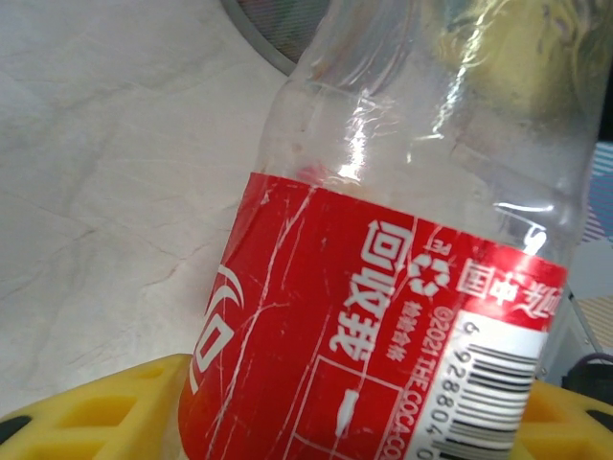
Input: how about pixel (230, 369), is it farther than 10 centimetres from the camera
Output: No.
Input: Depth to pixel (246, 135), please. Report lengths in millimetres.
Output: Approx. 311 millimetres.
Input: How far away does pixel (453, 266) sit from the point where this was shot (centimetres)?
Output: Approx. 5.4 centimetres.
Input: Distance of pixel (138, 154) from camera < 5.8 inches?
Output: No.
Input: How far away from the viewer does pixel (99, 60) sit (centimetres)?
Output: Approx. 25.7 centimetres.
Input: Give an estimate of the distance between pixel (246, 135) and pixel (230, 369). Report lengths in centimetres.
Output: Approx. 27.0 centimetres.
